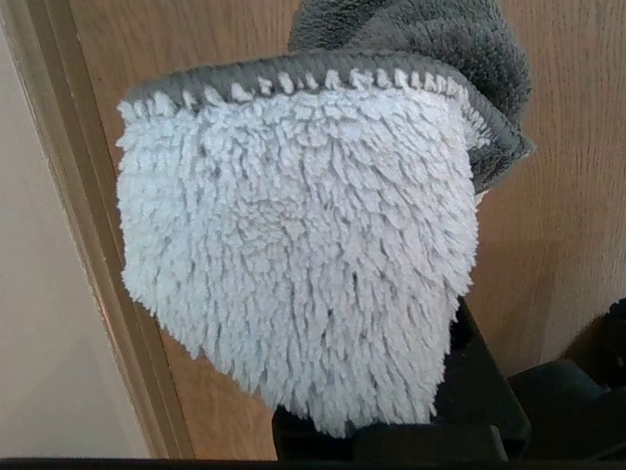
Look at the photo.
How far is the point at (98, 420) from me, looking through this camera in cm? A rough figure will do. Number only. 47
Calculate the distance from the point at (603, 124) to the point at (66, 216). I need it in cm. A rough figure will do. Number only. 54
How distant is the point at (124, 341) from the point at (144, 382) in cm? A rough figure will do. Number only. 7
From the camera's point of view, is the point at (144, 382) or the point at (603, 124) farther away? point at (144, 382)
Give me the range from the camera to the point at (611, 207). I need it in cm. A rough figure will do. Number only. 45
